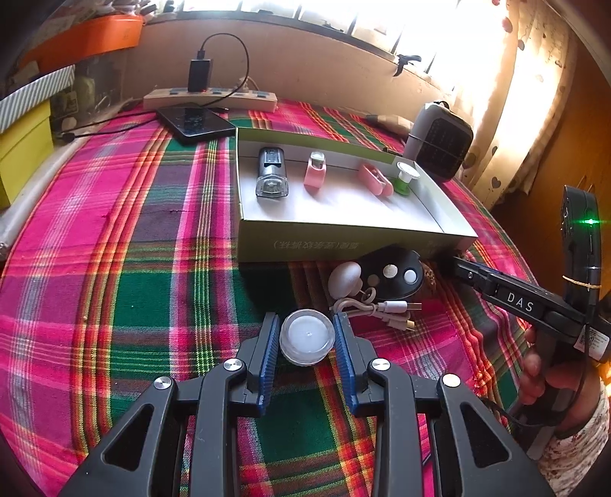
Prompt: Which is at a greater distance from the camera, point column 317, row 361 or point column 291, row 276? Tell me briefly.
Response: Point column 291, row 276, it's more distant.

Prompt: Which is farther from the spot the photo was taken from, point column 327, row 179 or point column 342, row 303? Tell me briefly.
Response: Looks like point column 327, row 179.

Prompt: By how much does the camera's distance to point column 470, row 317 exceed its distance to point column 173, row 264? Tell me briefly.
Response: Estimated 4.4 cm.

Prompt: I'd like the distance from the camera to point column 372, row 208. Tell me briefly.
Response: That's 23.2 cm.

